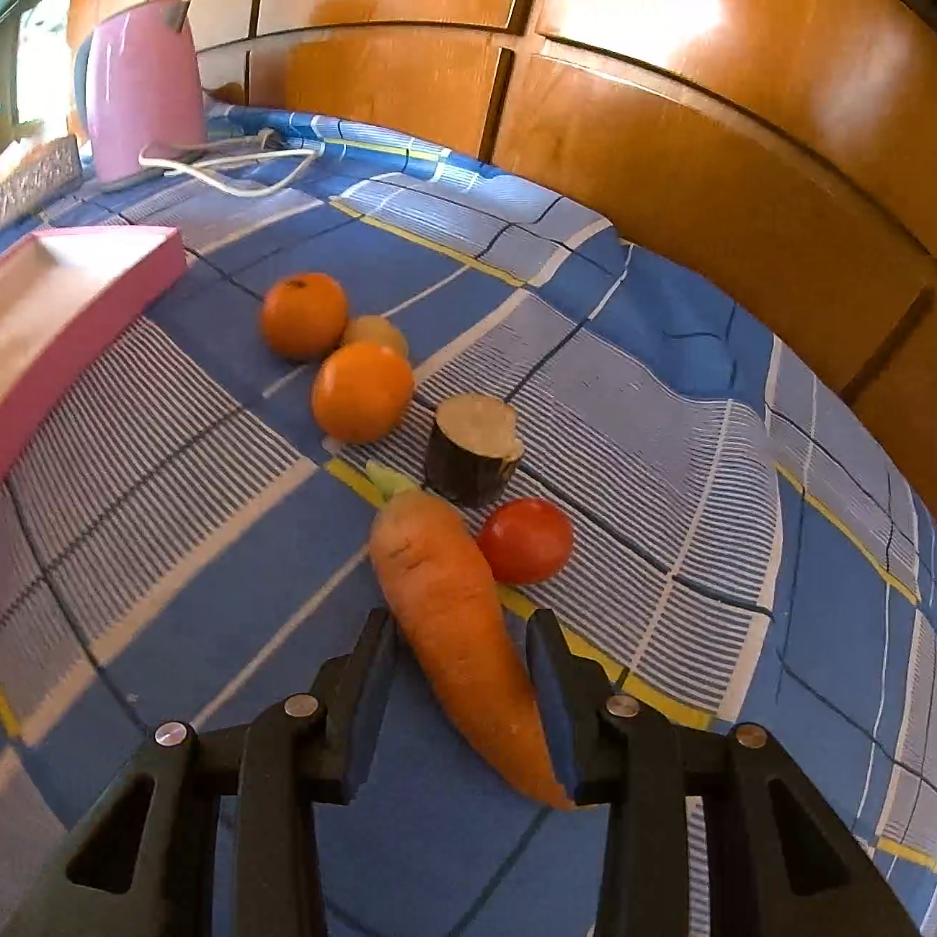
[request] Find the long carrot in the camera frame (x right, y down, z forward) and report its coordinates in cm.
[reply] (-0.7, 1.9, 11.0)
